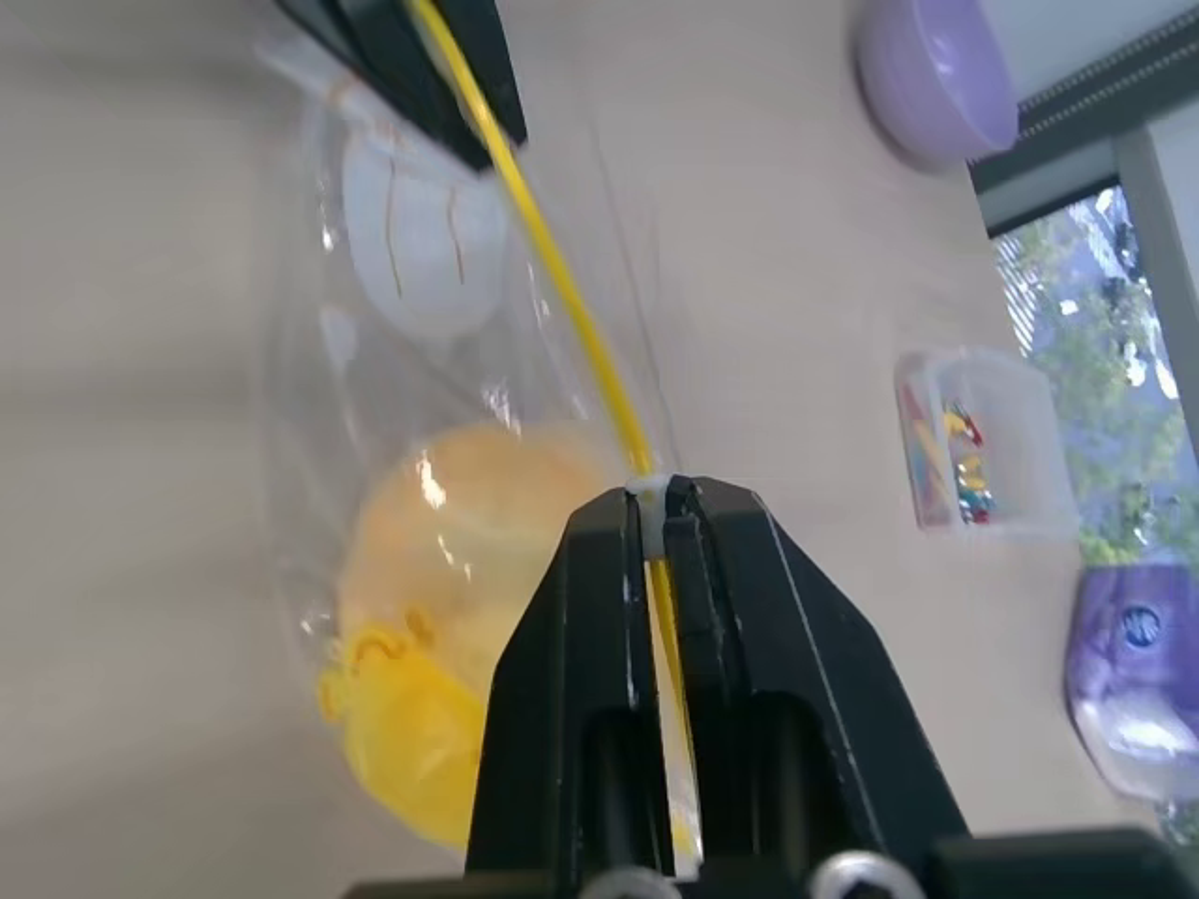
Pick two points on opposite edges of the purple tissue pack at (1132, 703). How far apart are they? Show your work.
Actual span: about 14.2 cm
Endpoints: (1132, 566), (1132, 795)
Span in pixels = 795 - 566 = 229 px
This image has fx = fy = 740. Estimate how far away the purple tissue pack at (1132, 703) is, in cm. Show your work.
Distance from the camera = focal length * actual span / span in pixels = 740 * 14.2 / 229 = 45.9 cm
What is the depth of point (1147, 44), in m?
0.563
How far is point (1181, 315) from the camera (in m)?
0.600
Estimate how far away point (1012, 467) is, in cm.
41.6
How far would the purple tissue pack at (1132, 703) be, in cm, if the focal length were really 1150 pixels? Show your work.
Distance from the camera = focal length * actual span / span in pixels = 1150 * 14.2 / 229 = 71.3 cm
